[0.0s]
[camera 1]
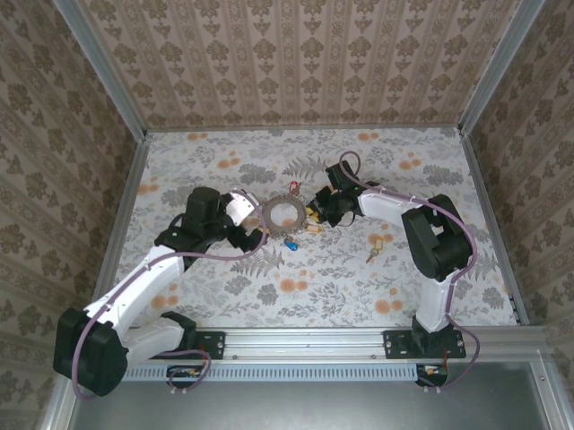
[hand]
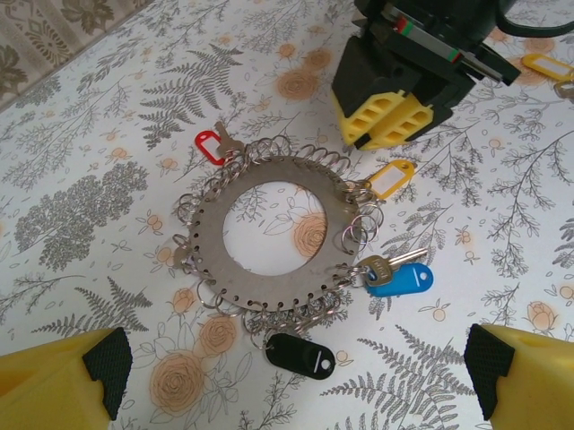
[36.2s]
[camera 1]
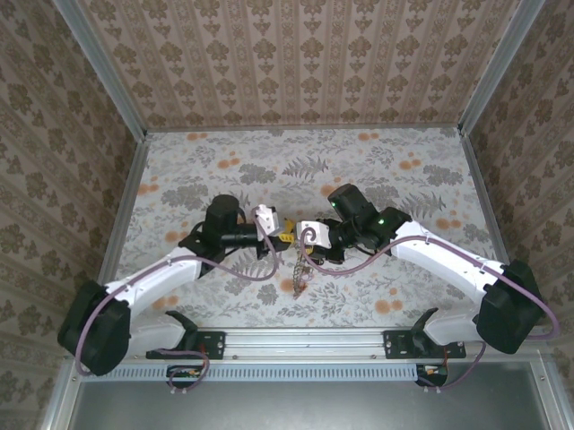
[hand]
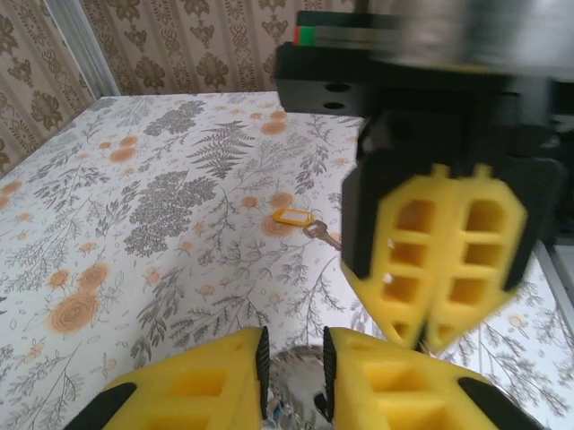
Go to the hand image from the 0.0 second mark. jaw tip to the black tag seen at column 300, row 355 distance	16 cm
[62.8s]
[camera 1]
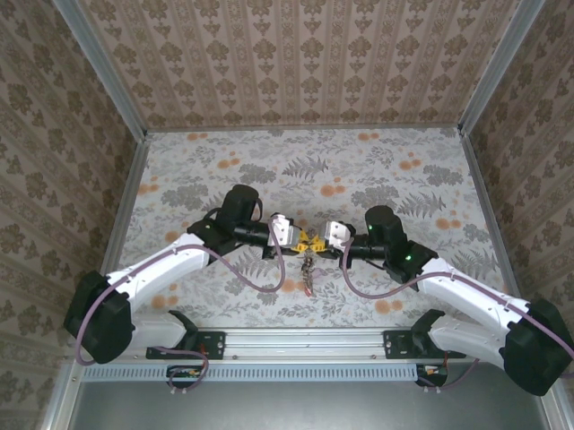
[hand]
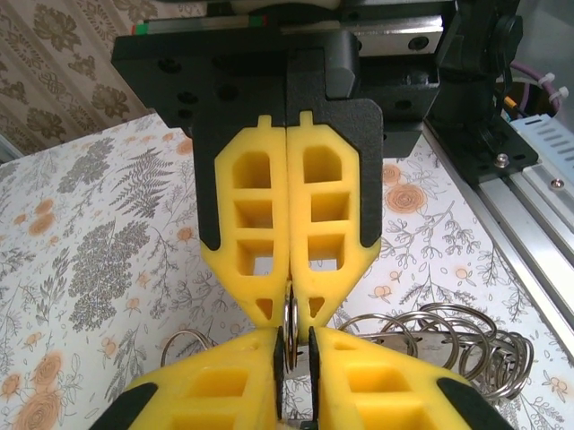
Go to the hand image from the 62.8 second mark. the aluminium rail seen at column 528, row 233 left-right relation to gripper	Right
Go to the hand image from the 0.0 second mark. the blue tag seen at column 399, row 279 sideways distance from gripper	Right: 8 cm
